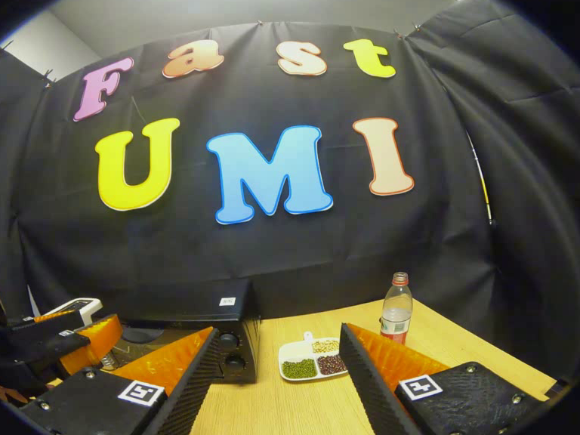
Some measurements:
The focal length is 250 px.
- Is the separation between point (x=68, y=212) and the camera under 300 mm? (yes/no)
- no
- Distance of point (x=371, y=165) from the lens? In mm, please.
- Approximately 760 mm.
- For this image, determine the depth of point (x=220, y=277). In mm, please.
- Roughly 729 mm.
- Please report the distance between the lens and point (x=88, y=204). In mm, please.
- 666 mm from the camera.
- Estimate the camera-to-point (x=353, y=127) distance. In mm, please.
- About 747 mm from the camera.
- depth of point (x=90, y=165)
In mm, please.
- About 655 mm from the camera.
